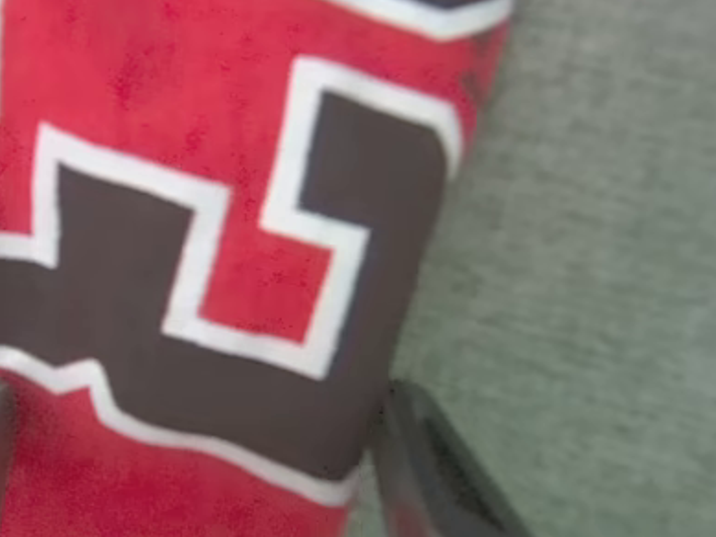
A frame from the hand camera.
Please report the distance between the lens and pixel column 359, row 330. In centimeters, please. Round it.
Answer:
10 centimeters
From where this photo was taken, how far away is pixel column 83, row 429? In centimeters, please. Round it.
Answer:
11 centimeters
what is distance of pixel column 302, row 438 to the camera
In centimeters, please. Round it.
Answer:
11 centimeters
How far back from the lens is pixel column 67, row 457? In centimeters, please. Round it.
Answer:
11 centimeters
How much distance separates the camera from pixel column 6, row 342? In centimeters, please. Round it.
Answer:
10 centimeters
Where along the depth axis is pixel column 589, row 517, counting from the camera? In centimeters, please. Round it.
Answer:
12 centimeters
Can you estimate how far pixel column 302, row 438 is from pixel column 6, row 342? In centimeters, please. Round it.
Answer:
4 centimeters
